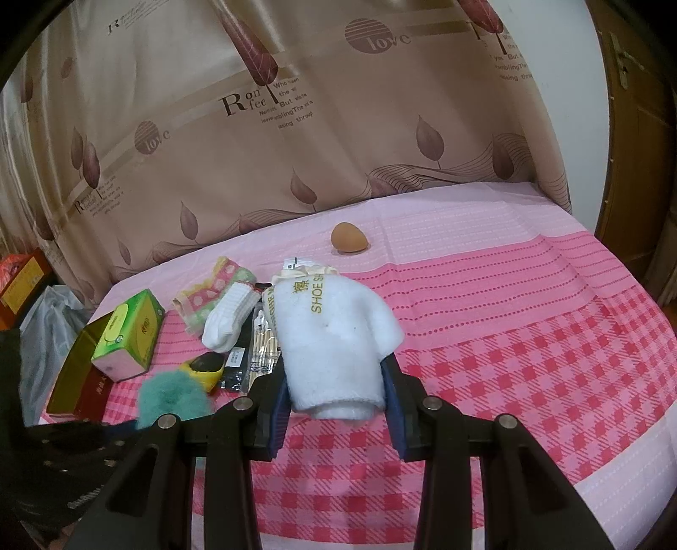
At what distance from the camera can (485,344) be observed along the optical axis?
0.204 metres

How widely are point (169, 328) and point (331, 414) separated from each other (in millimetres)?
373

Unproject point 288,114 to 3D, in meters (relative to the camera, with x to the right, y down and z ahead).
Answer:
(-0.073, -0.259, 0.326)

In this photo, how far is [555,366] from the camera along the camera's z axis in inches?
6.31

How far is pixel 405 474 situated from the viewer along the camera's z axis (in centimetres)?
14.3

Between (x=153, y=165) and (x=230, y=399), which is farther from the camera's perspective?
(x=153, y=165)

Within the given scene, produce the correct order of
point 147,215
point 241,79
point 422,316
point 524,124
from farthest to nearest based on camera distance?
point 147,215, point 241,79, point 524,124, point 422,316

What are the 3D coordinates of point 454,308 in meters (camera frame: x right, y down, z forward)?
(0.119, 0.023, 0.246)

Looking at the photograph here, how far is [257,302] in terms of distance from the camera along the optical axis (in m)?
0.282

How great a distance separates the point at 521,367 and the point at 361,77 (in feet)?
1.514

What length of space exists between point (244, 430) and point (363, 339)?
0.186ft

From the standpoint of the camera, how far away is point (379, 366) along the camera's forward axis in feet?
0.332

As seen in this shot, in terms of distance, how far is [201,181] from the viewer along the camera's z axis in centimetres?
45.4

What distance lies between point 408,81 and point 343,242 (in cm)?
31.1

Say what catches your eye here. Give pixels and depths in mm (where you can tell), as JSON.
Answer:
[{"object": "white shoe-shine mitt", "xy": [339, 339], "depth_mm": 100}, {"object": "wooden door", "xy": [635, 148]}, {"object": "patterned curtain", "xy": [296, 127], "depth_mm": 347}]

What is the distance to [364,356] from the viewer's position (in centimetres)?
9.8

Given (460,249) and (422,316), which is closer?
(422,316)

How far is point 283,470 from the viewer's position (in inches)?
6.50
